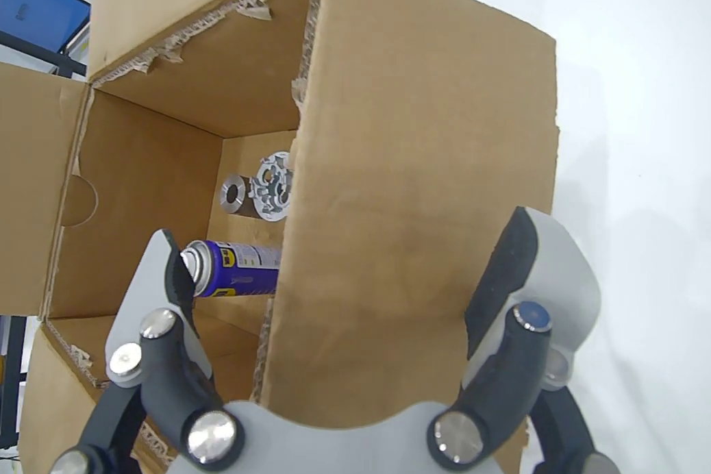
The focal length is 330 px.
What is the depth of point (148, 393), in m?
0.070
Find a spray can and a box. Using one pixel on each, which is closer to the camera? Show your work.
Spray can: pixel (235, 268), depth ≈ 25.7 cm
Box: pixel (422, 129), depth ≈ 13.2 cm
Compare the depths: 13.2 < 25.7
Closer: box
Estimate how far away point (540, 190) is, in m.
0.141
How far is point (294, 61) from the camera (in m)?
0.212
